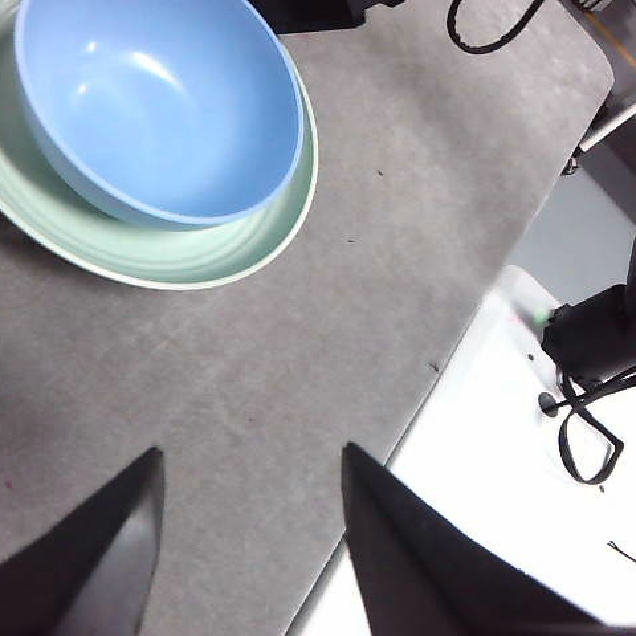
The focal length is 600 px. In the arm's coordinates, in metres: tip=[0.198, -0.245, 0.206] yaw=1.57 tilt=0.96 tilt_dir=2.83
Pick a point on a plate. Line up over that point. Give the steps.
Plate: pixel (20, 186)
Where the gripper would land: (93, 579)
Gap right in the image: about -0.068 m
Gap up in the image: about 0.183 m
Image right, in the arm's axes = (cos(yaw), sin(yaw)) = (cos(1.57), sin(1.57)) = (0.001, 1.000)
Image up, in the arm's axes = (-sin(yaw), cos(yaw)) = (-1.000, 0.001)
Move = gap right * image right + gap up * image up = -0.068 * (0.001, 1.000) + 0.183 * (-1.000, 0.001) = (-0.183, -0.068) m
Target = tip + move = (0.198, -0.245) + (-0.183, -0.068) = (0.015, -0.313) m
Length of the move = sqrt((-0.183)^2 + (-0.068)^2) = 0.195 m
Already lined up (within 0.02 m)? 0.195 >= 0.02, so no
